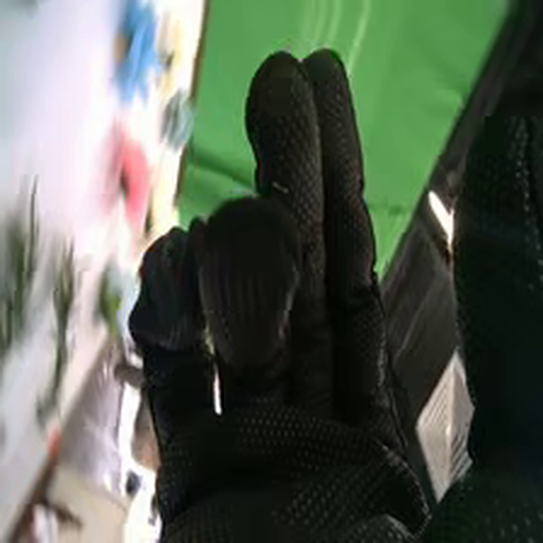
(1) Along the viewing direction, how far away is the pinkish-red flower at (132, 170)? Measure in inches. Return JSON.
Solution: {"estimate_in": 9.4}
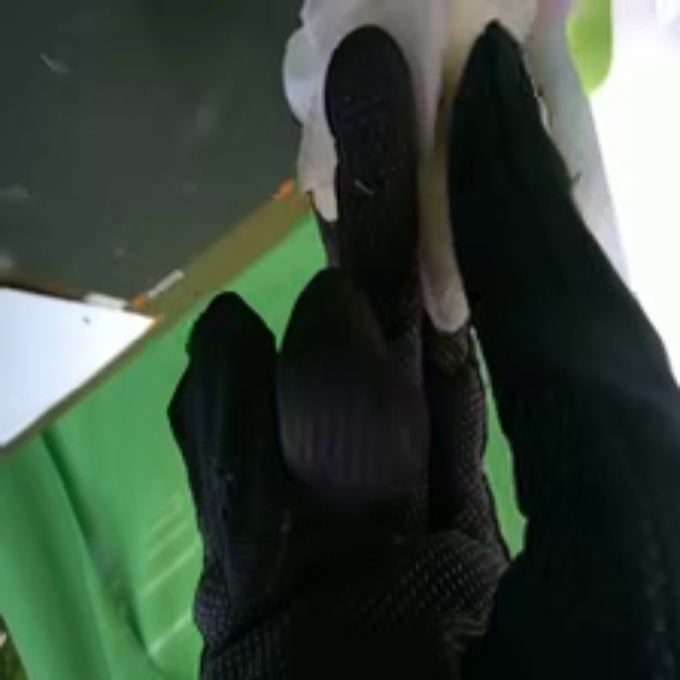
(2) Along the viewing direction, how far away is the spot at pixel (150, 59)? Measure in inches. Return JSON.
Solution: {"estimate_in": 4.1}
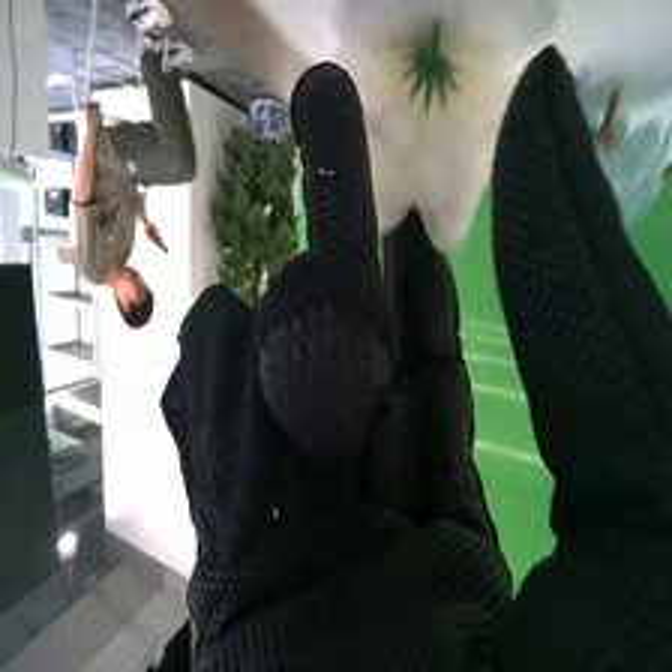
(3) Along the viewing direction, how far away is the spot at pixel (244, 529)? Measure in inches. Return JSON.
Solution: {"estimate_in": 2.7}
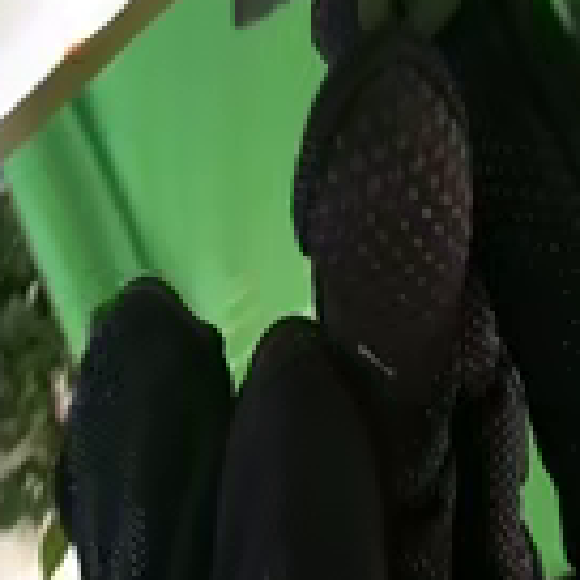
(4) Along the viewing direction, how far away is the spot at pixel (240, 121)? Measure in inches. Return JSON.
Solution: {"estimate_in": 49.2}
